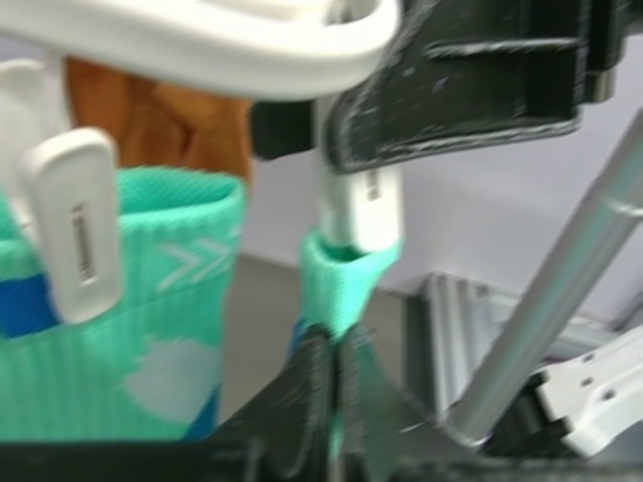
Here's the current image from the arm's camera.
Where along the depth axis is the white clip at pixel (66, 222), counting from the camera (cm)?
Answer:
Somewhere near 10.0 cm.
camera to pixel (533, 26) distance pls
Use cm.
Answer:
Maybe 15.7 cm.
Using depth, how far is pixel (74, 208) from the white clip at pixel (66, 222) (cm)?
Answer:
They're about 0.3 cm apart.
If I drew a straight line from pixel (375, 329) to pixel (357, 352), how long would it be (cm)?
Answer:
I'd say 59.7 cm.
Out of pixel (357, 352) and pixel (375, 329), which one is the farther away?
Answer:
Pixel (375, 329) is more distant.
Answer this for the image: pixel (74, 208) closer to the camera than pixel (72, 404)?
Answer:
yes
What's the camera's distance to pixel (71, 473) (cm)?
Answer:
Roughly 3.3 cm.
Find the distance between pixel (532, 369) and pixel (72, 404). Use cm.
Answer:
Just about 20.7 cm.
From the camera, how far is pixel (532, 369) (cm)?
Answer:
Estimated at 27.1 cm.
